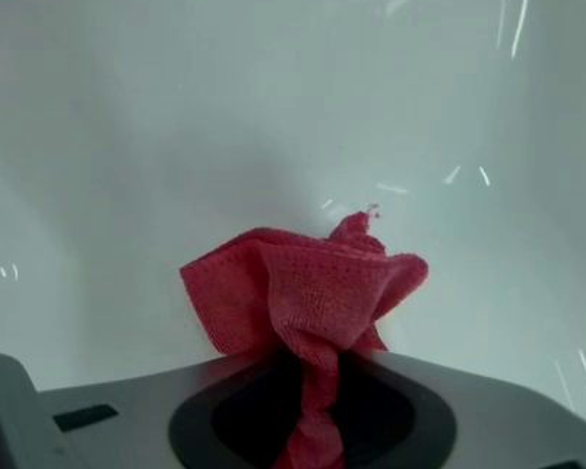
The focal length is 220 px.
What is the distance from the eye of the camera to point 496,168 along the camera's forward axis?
132 mm

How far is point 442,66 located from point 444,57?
0.036ft

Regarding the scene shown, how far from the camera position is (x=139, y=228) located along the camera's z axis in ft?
0.499

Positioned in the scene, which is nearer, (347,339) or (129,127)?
(347,339)

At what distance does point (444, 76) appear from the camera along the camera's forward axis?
0.424ft

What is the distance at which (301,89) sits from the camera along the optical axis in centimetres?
13.9

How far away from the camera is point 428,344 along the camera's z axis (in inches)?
5.70

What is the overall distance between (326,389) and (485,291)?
6.12 inches

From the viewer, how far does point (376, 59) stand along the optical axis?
13.2 cm

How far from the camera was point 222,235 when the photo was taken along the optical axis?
150 millimetres

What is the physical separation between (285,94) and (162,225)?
0.416 ft

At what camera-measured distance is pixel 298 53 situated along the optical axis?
5.33 inches

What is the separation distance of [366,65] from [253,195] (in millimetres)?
127

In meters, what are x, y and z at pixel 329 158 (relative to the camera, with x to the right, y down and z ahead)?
(0.024, -0.052, 0.144)

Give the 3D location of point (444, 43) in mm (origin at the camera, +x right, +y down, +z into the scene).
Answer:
(123, -165, 125)

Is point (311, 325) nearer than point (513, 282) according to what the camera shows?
Yes

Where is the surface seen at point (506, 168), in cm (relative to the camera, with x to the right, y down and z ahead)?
(17.7, -5.7, 13.1)

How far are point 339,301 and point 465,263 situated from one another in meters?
0.127

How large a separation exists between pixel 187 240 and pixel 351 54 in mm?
180

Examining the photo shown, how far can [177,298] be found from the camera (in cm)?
15.6

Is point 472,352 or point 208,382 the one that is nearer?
point 208,382
